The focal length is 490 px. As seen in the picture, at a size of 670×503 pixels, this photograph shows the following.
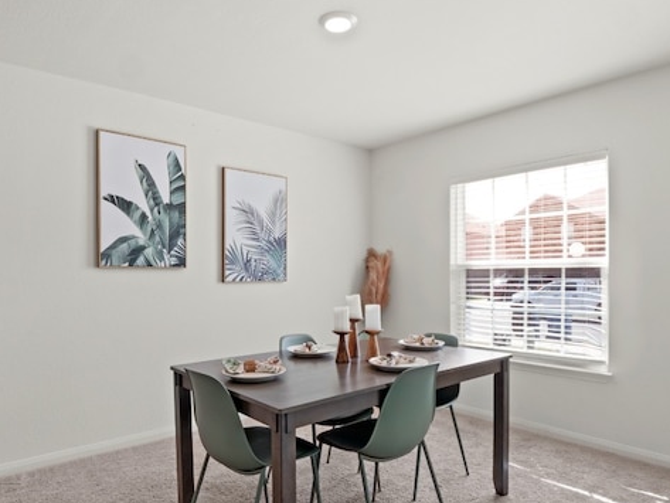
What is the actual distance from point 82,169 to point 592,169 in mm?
3578

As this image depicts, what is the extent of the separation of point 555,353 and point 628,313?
61 centimetres

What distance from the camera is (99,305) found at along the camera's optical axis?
10.8 ft

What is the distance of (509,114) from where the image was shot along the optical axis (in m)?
4.06

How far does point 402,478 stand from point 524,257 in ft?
6.72

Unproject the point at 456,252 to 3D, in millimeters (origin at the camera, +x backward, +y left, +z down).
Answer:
(-4464, -1098, 16)

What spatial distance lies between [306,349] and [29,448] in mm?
1933

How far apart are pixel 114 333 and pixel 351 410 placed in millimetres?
2150

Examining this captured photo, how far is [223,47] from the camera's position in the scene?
2849mm

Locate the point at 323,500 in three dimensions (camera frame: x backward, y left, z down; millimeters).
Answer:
(-2577, 63, 1349)

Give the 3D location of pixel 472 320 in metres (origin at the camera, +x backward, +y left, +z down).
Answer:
(-4.35, -1.21, 0.62)

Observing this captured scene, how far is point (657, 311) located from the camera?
3.22 meters

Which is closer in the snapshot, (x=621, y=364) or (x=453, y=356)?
(x=453, y=356)

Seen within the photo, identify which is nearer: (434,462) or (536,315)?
(434,462)

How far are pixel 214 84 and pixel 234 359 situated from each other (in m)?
1.98

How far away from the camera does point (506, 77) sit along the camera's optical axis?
3.38 meters

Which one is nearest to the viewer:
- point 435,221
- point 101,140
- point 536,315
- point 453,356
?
point 453,356

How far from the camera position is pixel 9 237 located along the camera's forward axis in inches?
115

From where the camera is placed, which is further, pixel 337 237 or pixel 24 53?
pixel 337 237

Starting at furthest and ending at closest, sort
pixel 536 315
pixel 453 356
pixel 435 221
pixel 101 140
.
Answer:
pixel 435 221
pixel 536 315
pixel 101 140
pixel 453 356

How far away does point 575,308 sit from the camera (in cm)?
365

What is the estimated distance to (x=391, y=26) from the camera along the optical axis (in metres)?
2.66

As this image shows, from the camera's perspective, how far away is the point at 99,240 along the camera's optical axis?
3.27 metres
